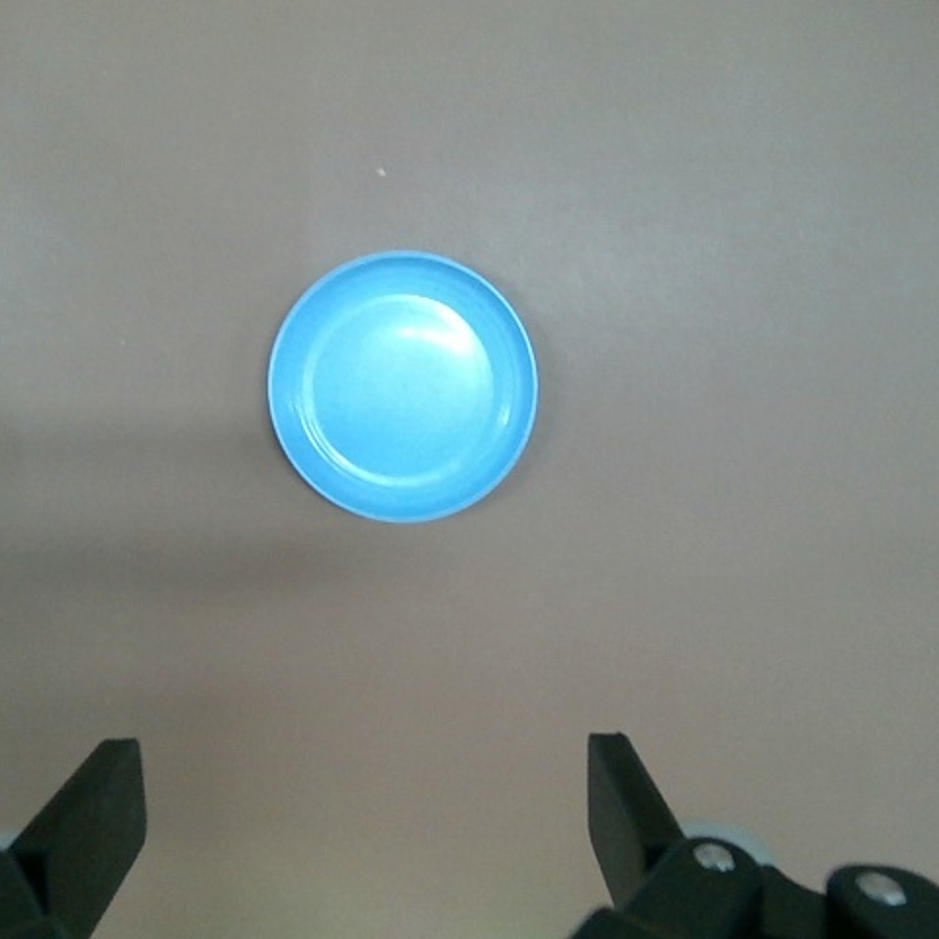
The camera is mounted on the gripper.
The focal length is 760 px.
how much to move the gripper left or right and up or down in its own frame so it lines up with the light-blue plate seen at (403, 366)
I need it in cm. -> right 0.6, then up 9.1
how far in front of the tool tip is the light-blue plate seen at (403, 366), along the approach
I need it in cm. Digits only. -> 42.2
